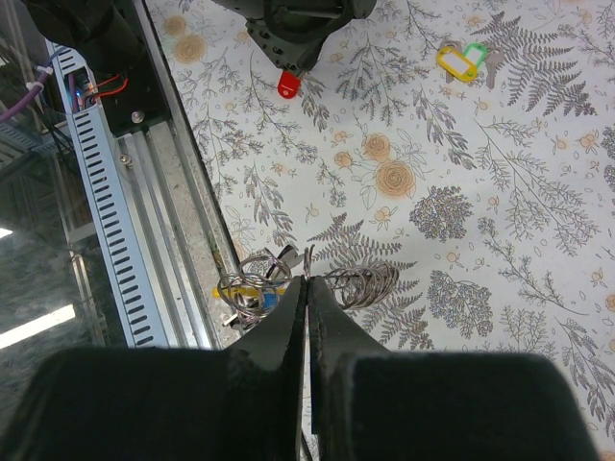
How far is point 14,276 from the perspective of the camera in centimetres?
41.8

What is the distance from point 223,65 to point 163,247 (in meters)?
0.222

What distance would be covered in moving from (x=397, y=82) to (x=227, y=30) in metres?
0.214

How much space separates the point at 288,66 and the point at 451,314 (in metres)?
0.276

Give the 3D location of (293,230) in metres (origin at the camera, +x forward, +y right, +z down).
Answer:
(0.389, -0.018, -0.005)

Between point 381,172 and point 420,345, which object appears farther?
point 381,172

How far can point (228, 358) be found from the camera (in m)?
0.034

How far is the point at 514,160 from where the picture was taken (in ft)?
1.267

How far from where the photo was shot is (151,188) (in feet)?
1.354

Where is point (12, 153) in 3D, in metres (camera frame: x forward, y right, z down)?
(0.455, -0.366, -0.100)

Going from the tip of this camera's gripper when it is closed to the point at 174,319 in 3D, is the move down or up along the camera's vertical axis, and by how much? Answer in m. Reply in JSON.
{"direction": "down", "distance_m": 0.067}

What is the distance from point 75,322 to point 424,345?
361mm

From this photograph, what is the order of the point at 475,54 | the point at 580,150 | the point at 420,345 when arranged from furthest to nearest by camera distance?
the point at 475,54 > the point at 580,150 > the point at 420,345

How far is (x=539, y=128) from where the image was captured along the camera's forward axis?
392 millimetres

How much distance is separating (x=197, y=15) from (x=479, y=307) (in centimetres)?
46.4

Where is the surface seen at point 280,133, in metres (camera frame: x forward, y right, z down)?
(0.414, -0.034, -0.111)

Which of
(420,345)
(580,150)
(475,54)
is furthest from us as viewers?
(475,54)

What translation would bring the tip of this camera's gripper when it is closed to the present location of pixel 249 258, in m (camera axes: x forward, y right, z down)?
(0.234, -0.062, 0.006)

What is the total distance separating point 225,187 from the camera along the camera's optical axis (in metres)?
0.405

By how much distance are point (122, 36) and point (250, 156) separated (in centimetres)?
18.8

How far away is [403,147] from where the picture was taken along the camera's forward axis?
15.70 inches

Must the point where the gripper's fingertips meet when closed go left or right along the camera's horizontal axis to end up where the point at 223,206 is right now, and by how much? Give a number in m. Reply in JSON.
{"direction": "left", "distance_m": 0.092}

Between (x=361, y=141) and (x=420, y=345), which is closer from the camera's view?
(x=420, y=345)

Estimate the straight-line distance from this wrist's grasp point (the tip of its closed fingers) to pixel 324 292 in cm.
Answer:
3.0

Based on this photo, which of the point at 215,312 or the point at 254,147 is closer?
the point at 215,312

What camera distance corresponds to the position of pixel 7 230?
44.1cm

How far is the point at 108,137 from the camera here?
430mm
